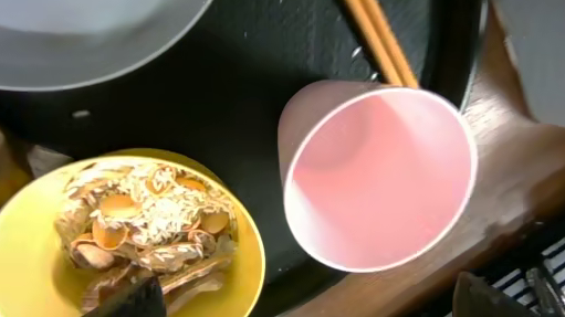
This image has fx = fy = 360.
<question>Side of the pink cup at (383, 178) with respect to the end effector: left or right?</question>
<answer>Right</answer>
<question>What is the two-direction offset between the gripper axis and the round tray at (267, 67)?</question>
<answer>0.9 inches to the left and 1.4 inches up</answer>
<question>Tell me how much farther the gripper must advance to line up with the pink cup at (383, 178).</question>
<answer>3.8 inches</answer>
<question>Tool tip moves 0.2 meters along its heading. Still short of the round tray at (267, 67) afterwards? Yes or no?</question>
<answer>No</answer>
